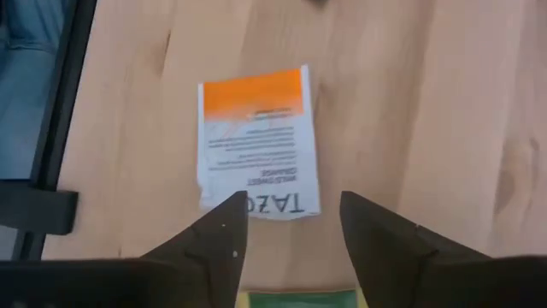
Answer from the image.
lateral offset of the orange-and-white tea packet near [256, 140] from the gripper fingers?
Left by 1.9 cm
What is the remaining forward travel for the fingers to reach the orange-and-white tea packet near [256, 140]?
Around 4.5 cm
